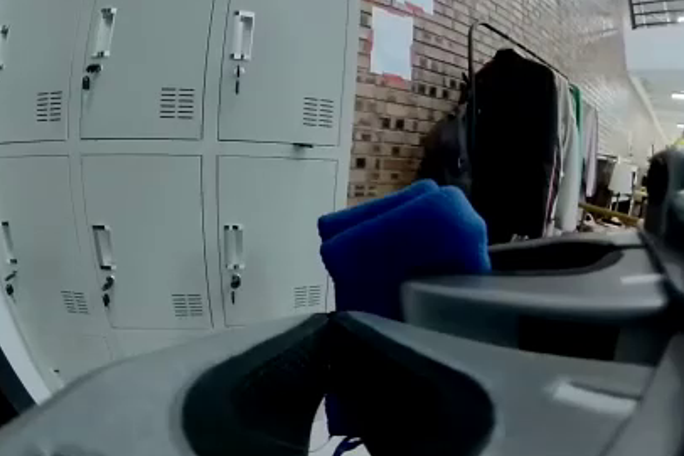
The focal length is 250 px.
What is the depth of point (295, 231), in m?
0.576
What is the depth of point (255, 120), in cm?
50.0
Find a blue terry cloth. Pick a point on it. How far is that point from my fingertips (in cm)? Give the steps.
Where the fingertips would meet: at (347, 311), depth ≈ 11.0 cm
Blue terry cloth: at (433, 233), depth ≈ 10.4 cm
Ahead = object depth - fingertip depth = 10.4 - 11.0 = -0.6 cm
Right of the fingertips ≈ 3.6 cm
Down from the fingertips ≈ -3.7 cm
Distance = sqrt(ahead^2 + right^2 + down^2) = sqrt((-0.6)^2 + 3.6^2 + (-3.7)^2) = 5.2 cm
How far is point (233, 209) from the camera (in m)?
0.521
